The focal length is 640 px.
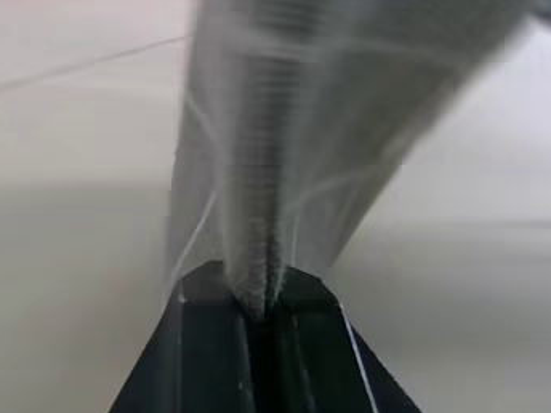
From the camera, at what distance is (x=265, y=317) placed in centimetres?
7.4

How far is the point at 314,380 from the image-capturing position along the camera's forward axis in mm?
65

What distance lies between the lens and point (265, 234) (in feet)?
0.247

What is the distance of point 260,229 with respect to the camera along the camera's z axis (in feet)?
0.246

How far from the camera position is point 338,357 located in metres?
0.068
